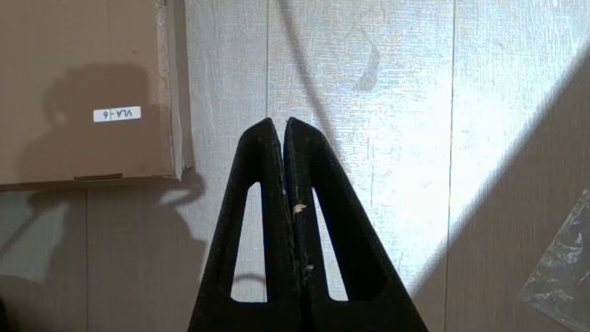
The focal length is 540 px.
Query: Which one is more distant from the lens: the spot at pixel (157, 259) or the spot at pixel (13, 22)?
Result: spot at pixel (157, 259)
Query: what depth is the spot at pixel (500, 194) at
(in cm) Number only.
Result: 67.8
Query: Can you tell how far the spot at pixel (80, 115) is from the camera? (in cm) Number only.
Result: 47.2
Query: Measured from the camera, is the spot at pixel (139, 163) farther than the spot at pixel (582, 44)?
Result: No.
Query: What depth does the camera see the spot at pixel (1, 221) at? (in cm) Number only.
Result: 61.7
